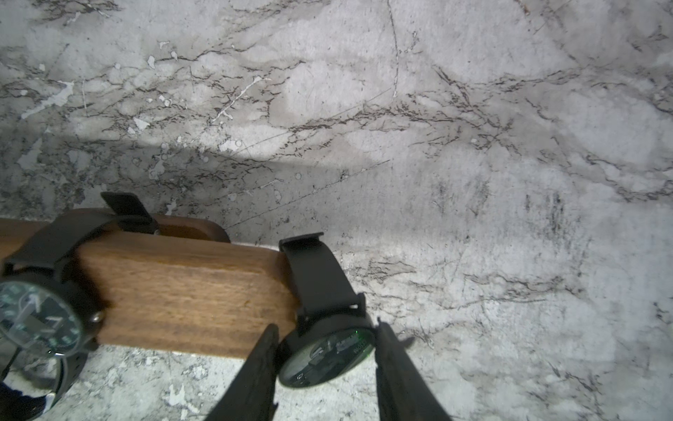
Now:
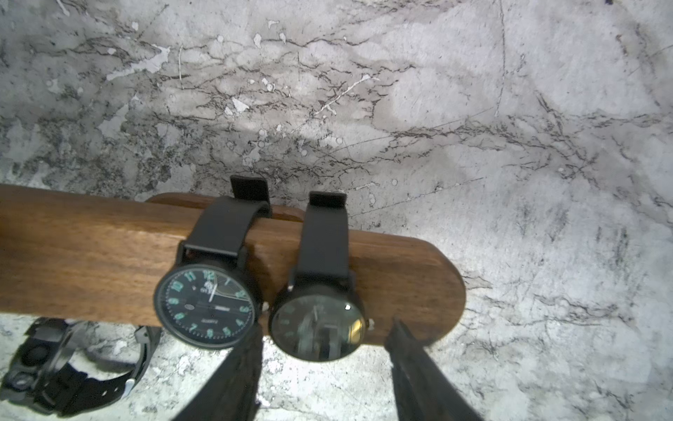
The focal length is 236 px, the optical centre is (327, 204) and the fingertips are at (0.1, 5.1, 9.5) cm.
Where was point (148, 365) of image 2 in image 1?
[77, 380]
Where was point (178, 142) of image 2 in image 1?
[88, 166]
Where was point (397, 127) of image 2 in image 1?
[294, 122]
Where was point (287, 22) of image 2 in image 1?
[176, 41]
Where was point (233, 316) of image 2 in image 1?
[67, 325]
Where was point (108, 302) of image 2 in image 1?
out of view
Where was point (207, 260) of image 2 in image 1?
[29, 274]
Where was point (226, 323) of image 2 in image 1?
[64, 332]
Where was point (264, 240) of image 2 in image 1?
[90, 251]
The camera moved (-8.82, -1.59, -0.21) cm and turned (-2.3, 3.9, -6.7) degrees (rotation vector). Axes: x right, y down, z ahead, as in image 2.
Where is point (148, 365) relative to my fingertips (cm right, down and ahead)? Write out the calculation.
Match in image 1: (77, 380)
Lens distortion: small
Corrected for the turn = (77, 380) rotated by (2.3, -3.9, 6.7) degrees = (28, 347)
Shift in x = 28 - 148 = -120 px
Pixels from centre = 28 - 327 = -299 px
Depth = (focal length * move right - pixels from centre * move ahead) / shift = (236 * (-8.82) - (-299) * (-0.21)) / (-120) = (-2081.52 - 62.79) / (-120) = -2144.31 / (-120) = 17.9 cm
Right of the camera ~ -13.6 cm
Down from the camera ~ 11.5 cm
From the fingertips = (right, down, depth) - fingertips = (-13.6, 11.5, 17.9) - (0.1, 5.1, 9.5) = (-13.7, 6.4, 8.4) cm
Would the fingertips close on that exact spot? no
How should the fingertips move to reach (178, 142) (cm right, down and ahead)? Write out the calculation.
Match in image 1: (88, 166)
Lens distortion: small
Corrected for the turn = (88, 166) rotated by (2.3, -3.9, 6.7) degrees = (58, 122)
Shift in x = 58 - 178 = -120 px
Pixels from centre = 58 - 327 = -269 px
Depth = (focal length * move right - pixels from centre * move ahead) / shift = (236 * (-8.82) - (-269) * (-0.21)) / (-120) = (-2081.52 - 56.49) / (-120) = -2138.01 / (-120) = 17.8 cm
Right of the camera ~ -11.3 cm
Down from the camera ~ -4.3 cm
From the fingertips = (right, down, depth) - fingertips = (-11.3, -4.3, 17.8) - (0.1, 5.1, 9.5) = (-11.4, -9.4, 8.3) cm
Would the fingertips close on that exact spot? no
